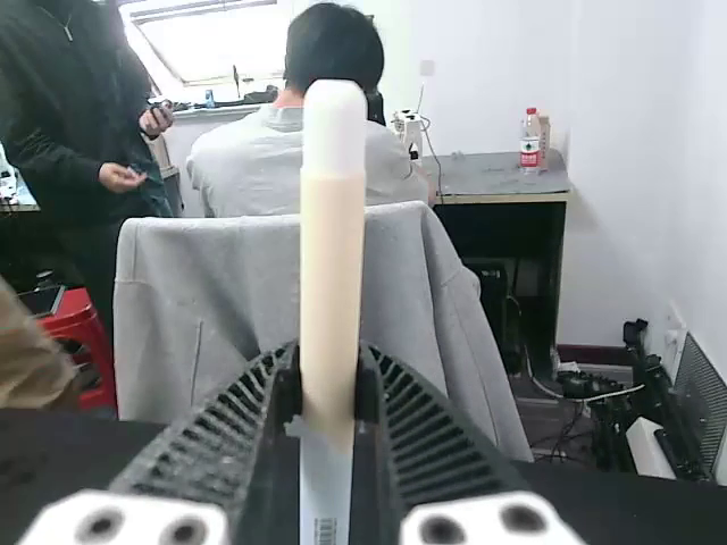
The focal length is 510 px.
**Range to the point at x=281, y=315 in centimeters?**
72.8 cm

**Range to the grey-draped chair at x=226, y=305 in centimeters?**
73.5 cm

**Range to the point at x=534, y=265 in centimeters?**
179.7 cm

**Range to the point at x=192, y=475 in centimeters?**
8.7 cm

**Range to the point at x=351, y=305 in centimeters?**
12.1 cm

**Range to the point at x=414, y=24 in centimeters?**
180.6 cm

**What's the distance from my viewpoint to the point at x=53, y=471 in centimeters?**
64.1 cm

